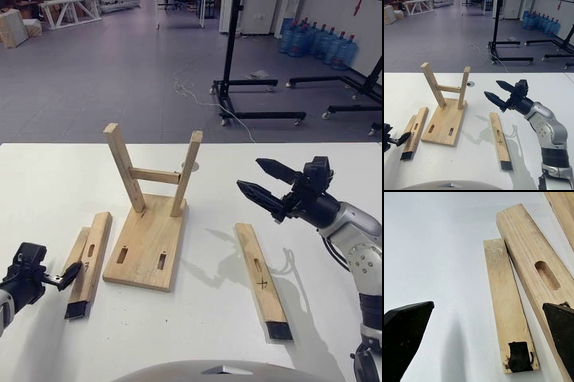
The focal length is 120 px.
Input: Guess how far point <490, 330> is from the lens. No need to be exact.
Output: The camera is 107 mm from point <490, 330>.
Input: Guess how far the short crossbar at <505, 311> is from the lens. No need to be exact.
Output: The camera is 99 mm from the short crossbar at <505, 311>.
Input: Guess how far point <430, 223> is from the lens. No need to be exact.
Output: The camera is 199 mm from point <430, 223>.
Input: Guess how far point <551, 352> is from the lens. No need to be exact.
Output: The camera is 88 mm from point <551, 352>.
